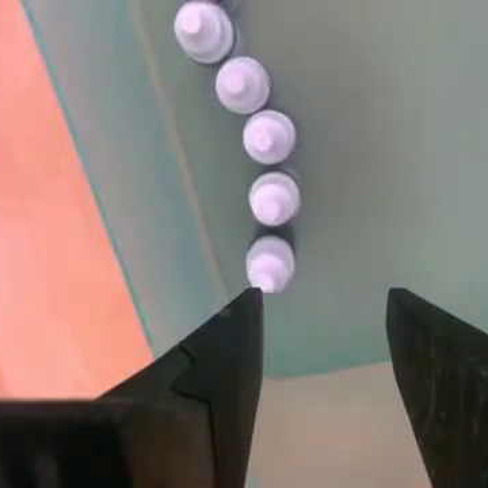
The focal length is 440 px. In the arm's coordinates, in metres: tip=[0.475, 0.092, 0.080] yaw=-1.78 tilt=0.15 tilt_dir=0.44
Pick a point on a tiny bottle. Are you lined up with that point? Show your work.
Tiny bottle: at (244, 76)
Going straight down, the gripper lands at: (324, 240)
Gap right in the image ≈ -0.026 m
Gap up in the image ≈ 0.061 m
Image right, in the arm's axes = (cos(yaw), sin(yaw)) = (cos(-1.78), sin(-1.78)) = (-0.208, -0.978)
Image up, in the arm's axes = (-sin(yaw), cos(yaw)) = (0.978, -0.208)
Move = gap right × image right + gap up × image up = -0.026 × (-0.208, -0.978) + 0.061 × (0.978, -0.208) = (0.065, 0.013) m
Goal = tip + move = (0.475, 0.092) + (0.065, 0.013) = (0.540, 0.105) m
Length of the move = √(0.065² + 0.013²) = 0.066 m
Lined up (within 0.02 m)? 0.066 ≥ 0.02, so no
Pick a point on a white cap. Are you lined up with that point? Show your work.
White cap: at (271, 130)
Going straight down, the gripper lands at: (324, 240)
Gap right in the image ≈ -0.018 m
Gap up in the image ≈ 0.045 m
Image right, in the arm's axes = (cos(yaw), sin(yaw)) = (cos(-1.78), sin(-1.78)) = (-0.208, -0.978)
Image up, in the arm's axes = (-sin(yaw), cos(yaw)) = (0.978, -0.208)
Move = gap right × image right + gap up × image up = -0.018 × (-0.208, -0.978) + 0.045 × (0.978, -0.208) = (0.048, 0.008) m
Goal = tip + move = (0.475, 0.092) + (0.048, 0.008) = (0.523, 0.100) m
Length of the move = √(0.048² + 0.008²) = 0.049 m
Lined up (within 0.02 m)? 0.049 ≥ 0.02, so no
